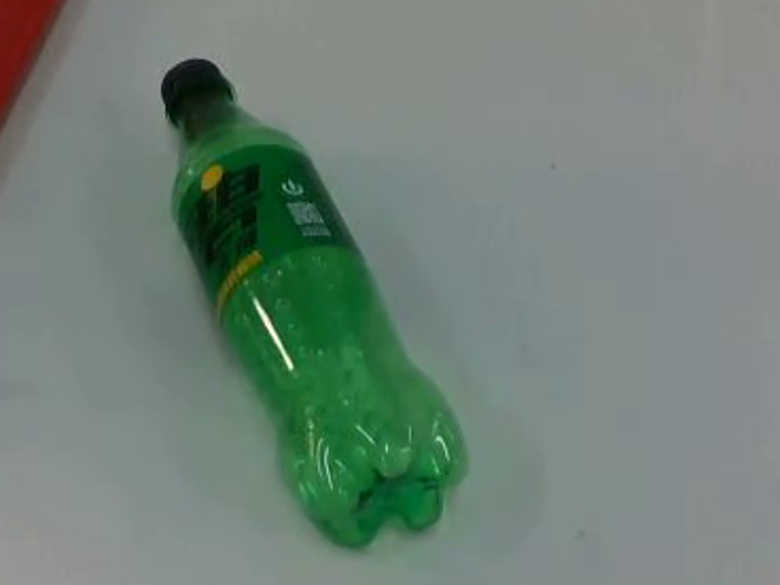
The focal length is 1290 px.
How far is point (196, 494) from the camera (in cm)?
47.1
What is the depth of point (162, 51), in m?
0.643
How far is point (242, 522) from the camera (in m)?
0.462
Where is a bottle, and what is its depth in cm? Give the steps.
Location: (369, 435)
Endpoints: (229, 338), (363, 262)
Apparent size = sqrt((363 - 229)^2 + (338 - 262)^2) = 154 px
Actual size ≈ 5.7 cm
Distance = focal length * actual size / apparent size = 1290 * 5.7 / 154 = 47.7 cm
